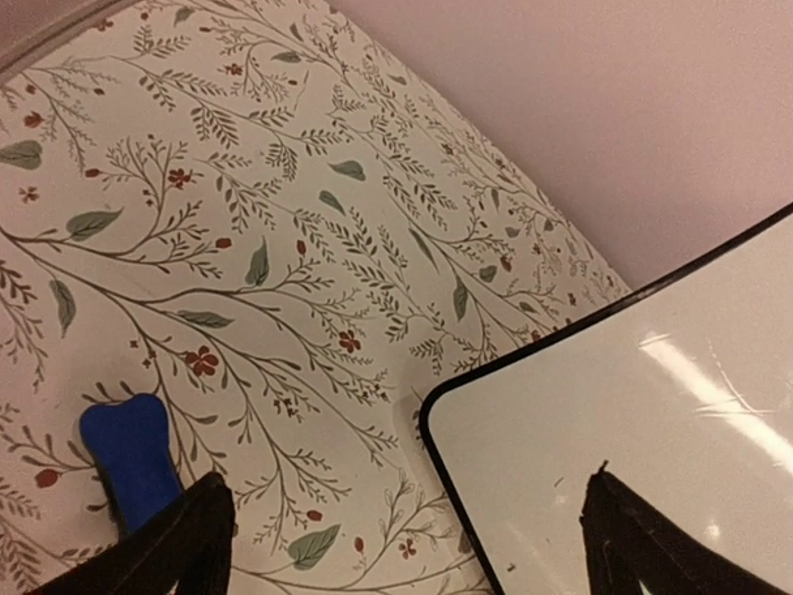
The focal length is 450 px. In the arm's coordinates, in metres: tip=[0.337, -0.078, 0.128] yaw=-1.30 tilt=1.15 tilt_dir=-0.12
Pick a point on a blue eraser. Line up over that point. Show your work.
Blue eraser: pixel (125, 435)
Where the gripper would land: (233, 501)
Error right in the picture: about -0.055 m
Error up in the picture: about 0.017 m
Picture right, in the arm's axes = (cos(yaw), sin(yaw)) = (cos(-1.30), sin(-1.30)) = (0.267, -0.964)
Picture up, in the arm's axes = (-sin(yaw), cos(yaw)) = (0.964, 0.267)
Move = error right * picture right + error up * picture up = -0.055 * (0.267, -0.964) + 0.017 * (0.964, 0.267) = (0.002, 0.058) m
Goal = tip + move = (0.337, -0.078) + (0.002, 0.058) = (0.339, -0.020) m
Length of the move = sqrt(0.002^2 + 0.058^2) = 0.058 m
Lined up before moving (within 0.02 m)? 0.058 >= 0.02, so no
